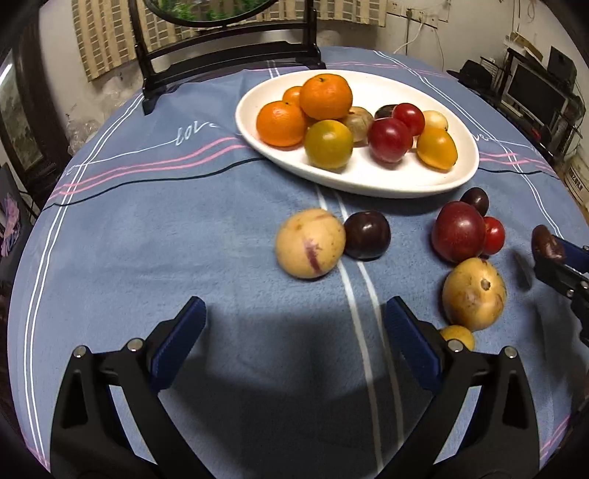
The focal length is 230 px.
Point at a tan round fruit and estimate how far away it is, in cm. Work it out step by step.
Location: (311, 238)
Edges: (284, 269), (335, 218)
Size in pixels = sqrt((335 - 284)^2 + (269 - 218)^2) = 72 px
Actual size ≈ 3.9 cm
Distance from the camera = focal length * actual size / size in pixels = 230 * 3.9 / 72 = 12.5 cm
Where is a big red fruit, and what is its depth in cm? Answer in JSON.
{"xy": [459, 233], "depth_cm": 11.2}
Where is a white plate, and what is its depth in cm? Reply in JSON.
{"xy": [412, 178], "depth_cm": 17.2}
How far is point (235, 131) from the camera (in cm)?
20.6
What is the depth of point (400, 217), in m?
0.154
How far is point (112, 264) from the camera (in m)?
0.136
